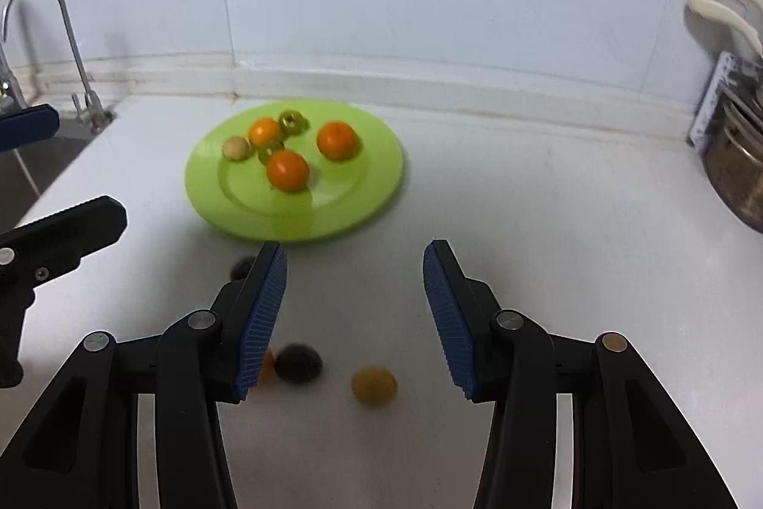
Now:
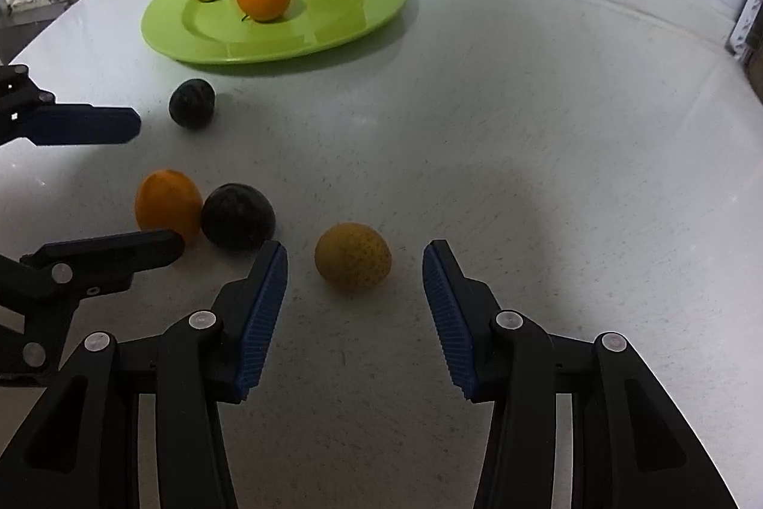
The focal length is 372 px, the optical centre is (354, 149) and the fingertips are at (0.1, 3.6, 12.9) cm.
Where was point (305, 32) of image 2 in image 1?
[323, 205]
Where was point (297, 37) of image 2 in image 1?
[317, 210]
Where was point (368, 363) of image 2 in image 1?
[382, 448]
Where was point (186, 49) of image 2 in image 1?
[224, 215]
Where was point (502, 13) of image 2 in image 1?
[482, 165]
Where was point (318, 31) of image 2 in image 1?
[334, 204]
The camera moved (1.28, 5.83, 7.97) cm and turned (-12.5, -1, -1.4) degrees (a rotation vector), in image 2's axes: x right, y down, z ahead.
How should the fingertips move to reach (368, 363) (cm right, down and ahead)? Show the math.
Match in image 1: (382, 448)
Lens distortion: too large to triangulate
Estimated depth ≈ 11.8 cm
Right of the camera ≈ 0.5 cm
Down from the camera ≈ 7.7 cm
Offset = (right, down, depth) - fingertips = (0.5, 7.7, 11.8) - (0.1, 3.6, 12.9) = (0.4, 4.1, -1.1) cm
Between the fingers? no
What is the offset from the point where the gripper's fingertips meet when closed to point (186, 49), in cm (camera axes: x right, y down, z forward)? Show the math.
Match in image 1: (224, 215)
Lens distortion: too large to triangulate
Estimated depth ≈ 22.2 cm
Right of the camera ≈ -11.2 cm
Down from the camera ≈ -6.6 cm
Offset = (right, down, depth) - fingertips = (-11.2, -6.6, 22.2) - (0.1, 3.6, 12.9) = (-11.3, -10.2, 9.3) cm
Between the fingers? no
